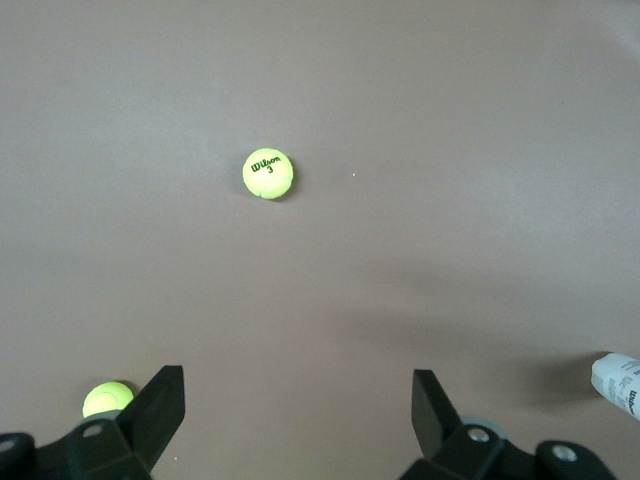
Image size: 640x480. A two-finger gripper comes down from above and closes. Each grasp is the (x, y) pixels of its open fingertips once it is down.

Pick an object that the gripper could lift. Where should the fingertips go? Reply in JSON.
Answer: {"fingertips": [[254, 201], [284, 146]]}

